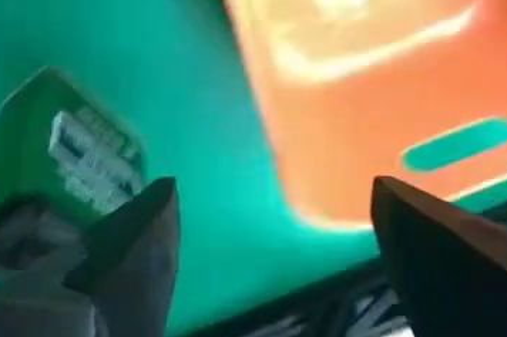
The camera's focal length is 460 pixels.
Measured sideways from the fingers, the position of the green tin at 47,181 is 6.7 centimeters to the left.
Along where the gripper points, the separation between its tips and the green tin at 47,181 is 2.5 centimeters.
